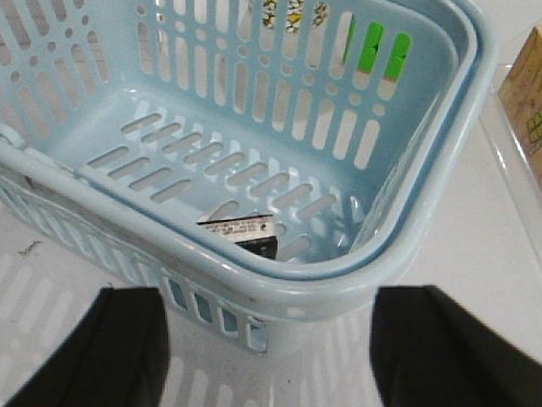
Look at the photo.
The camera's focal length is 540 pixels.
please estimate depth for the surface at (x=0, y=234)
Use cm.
41.6
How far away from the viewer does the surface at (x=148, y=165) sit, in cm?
45.5
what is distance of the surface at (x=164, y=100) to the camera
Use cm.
49.5
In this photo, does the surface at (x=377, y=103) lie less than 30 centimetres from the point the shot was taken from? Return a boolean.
false
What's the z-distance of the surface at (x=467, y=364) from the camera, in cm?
9.0
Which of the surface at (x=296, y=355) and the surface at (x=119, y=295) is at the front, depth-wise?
surface at (x=119, y=295)
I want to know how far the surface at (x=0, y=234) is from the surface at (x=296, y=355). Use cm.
24.4
